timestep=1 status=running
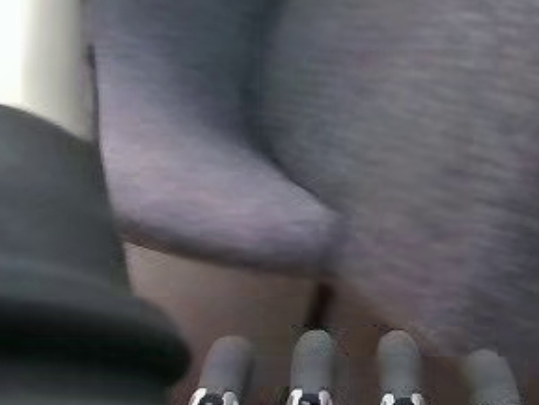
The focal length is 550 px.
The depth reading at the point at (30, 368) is 2.2 inches.
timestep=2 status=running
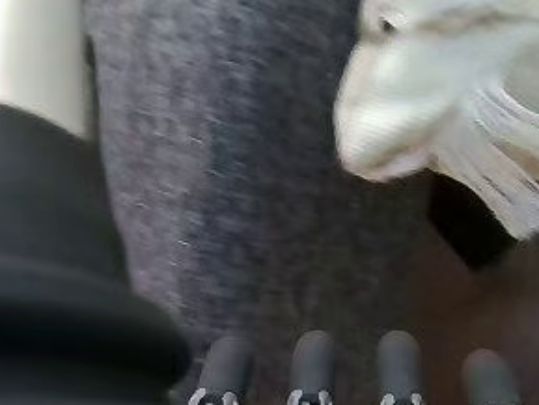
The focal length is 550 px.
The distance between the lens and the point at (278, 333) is 12.6 inches.
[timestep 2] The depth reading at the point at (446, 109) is 8.4 inches.
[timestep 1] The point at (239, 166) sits 21.0 inches from the camera.
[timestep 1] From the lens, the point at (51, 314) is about 2.1 inches away.
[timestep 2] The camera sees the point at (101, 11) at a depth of 14.1 inches.
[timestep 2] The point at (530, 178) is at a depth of 8.8 inches.
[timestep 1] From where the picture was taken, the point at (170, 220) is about 20.3 inches away.
